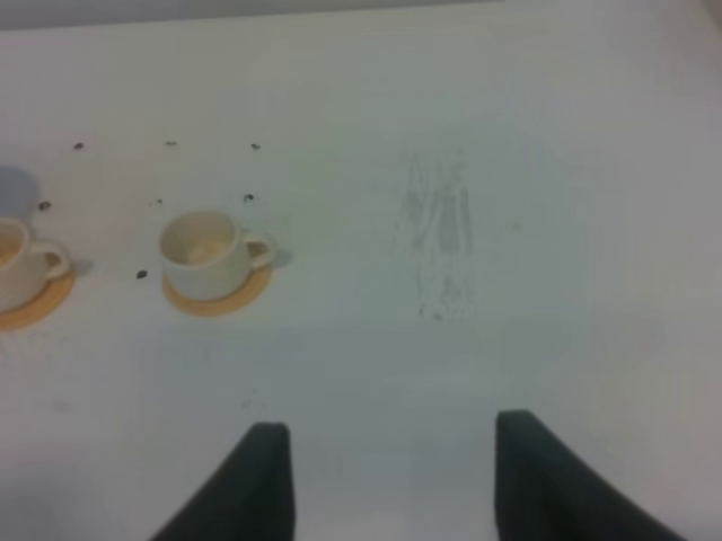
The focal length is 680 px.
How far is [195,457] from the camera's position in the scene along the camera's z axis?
14.92 inches

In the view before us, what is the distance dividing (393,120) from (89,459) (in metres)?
0.346

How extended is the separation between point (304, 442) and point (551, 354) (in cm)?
15.3

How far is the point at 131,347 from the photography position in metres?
0.433

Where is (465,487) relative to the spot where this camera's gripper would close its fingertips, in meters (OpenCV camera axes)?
(0.050, 0.079, 0.233)

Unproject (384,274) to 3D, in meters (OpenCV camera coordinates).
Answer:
(0.017, -0.001, 0.455)

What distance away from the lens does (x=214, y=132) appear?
575 mm

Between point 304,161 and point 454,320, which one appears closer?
point 454,320

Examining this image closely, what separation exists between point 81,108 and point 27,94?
6.7 cm

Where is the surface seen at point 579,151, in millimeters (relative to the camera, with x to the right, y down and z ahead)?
(168, -94, 520)

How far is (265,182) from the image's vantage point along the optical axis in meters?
0.527

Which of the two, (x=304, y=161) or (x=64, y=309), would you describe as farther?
(x=304, y=161)

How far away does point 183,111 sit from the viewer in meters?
0.599

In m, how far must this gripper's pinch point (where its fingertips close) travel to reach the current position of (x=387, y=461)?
0.256

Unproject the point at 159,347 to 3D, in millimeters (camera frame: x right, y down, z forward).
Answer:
(-126, 46, 431)

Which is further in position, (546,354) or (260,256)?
(260,256)

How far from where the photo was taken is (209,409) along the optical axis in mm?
398

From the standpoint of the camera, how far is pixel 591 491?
88mm

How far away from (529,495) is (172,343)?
1.201 feet

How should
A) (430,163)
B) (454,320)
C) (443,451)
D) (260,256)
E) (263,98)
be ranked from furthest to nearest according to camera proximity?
(263,98)
(430,163)
(260,256)
(454,320)
(443,451)

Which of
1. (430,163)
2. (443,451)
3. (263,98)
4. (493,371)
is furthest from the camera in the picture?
(263,98)

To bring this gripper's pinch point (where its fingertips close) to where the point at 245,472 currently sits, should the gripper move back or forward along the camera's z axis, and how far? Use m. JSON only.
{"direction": "back", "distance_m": 0.023}

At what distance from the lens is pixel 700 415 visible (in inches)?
14.51

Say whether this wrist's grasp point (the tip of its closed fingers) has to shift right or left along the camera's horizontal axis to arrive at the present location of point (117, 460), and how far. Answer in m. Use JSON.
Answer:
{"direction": "left", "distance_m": 0.139}

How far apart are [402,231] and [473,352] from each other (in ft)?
0.369

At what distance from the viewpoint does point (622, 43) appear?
2.005 feet

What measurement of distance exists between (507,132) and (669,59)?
17.1 cm
